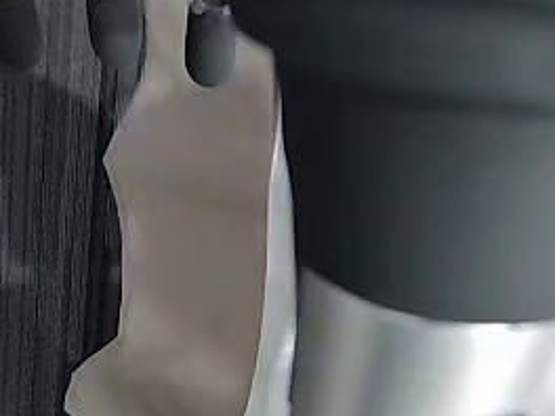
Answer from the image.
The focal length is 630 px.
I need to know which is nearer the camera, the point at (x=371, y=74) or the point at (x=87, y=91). point at (x=371, y=74)
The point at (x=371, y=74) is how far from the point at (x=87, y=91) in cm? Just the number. 67.9
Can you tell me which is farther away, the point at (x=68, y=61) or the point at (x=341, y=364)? point at (x=68, y=61)
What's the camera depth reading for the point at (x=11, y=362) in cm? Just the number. 69.5
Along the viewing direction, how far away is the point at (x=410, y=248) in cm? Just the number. 6.3
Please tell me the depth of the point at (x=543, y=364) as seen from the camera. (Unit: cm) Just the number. 7.1
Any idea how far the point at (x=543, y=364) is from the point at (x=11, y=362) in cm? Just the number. 72.7
